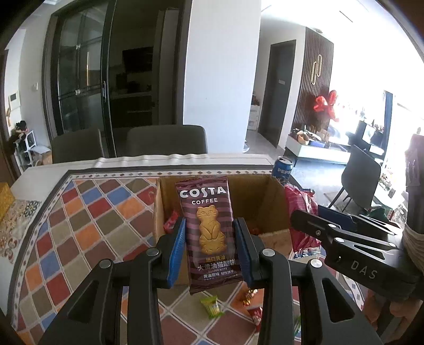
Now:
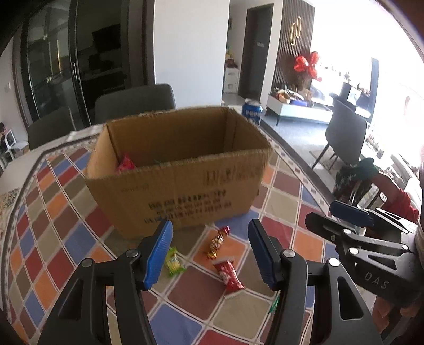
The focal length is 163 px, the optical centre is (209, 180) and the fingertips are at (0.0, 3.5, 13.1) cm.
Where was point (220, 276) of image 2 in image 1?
[253, 319]
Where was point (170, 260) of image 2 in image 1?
[213, 306]
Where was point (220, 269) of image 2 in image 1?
[253, 313]
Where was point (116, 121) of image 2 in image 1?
[168, 177]
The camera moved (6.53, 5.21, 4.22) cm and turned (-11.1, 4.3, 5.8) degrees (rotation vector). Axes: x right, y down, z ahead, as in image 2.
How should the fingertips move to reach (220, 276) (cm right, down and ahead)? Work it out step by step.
Match in image 1: (253, 319)
Lens distortion: too large to triangulate
Depth ≈ 21.8 cm
Right of the camera ≈ 1.7 cm
Down from the camera ≈ 14.7 cm
From the fingertips = (right, down, depth) − fingertips = (1.7, 14.7, 21.8) − (0.0, 3.5, 13.1) = (1.7, 11.2, 8.7) cm
Between the fingers? no
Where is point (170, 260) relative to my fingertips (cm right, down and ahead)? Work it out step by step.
Match in image 1: (213, 306)
Lens distortion: too large to triangulate
Depth ≈ 21.8 cm
Right of the camera ≈ -5.8 cm
Down from the camera ≈ 12.0 cm
From the fingertips = (right, down, depth) − fingertips = (-5.8, 12.0, 21.8) − (0.0, 3.5, 13.1) = (-5.8, 8.5, 8.7) cm
Between the fingers? no
